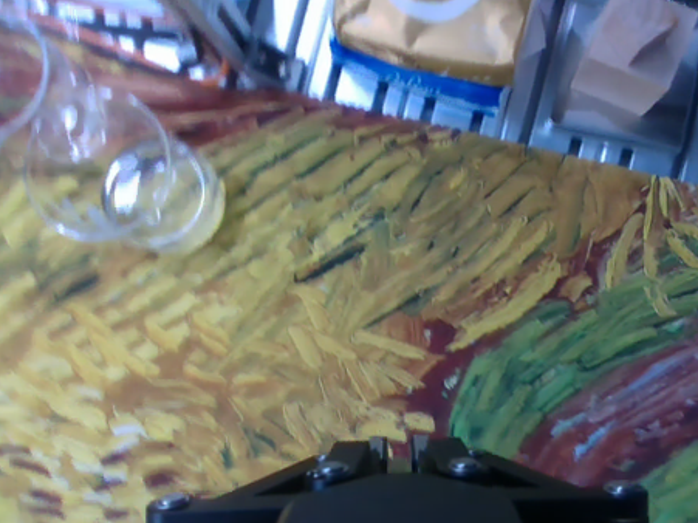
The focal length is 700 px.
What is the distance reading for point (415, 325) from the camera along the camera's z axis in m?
0.53

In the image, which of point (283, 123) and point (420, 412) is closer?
point (420, 412)

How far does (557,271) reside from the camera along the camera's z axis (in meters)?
0.52

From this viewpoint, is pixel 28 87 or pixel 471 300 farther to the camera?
pixel 28 87

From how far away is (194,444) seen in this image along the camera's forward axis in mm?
540

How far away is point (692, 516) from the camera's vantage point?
0.49 meters

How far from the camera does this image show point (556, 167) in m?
0.53

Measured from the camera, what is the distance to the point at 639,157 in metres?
0.52

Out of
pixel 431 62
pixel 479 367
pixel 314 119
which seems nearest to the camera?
pixel 431 62

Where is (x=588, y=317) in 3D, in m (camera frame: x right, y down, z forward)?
(0.180, 0.042, 0.511)

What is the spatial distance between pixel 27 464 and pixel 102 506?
0.220ft

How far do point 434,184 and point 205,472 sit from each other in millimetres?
277

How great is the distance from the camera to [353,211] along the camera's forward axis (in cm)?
54.1

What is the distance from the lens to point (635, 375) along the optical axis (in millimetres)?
502

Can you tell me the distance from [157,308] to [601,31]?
1.246 feet

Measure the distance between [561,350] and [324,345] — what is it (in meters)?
0.18

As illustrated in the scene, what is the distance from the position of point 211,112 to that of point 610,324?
0.35 metres

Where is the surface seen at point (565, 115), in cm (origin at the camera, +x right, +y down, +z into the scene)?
(16.3, -11.0, 51.4)

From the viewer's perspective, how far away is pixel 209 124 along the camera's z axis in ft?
1.84

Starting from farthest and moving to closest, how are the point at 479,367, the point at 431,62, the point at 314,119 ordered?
the point at 314,119, the point at 479,367, the point at 431,62

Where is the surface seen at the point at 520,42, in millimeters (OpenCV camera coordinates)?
(114, -146, 458)

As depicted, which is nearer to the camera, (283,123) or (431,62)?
(431,62)

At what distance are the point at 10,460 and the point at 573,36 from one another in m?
0.54
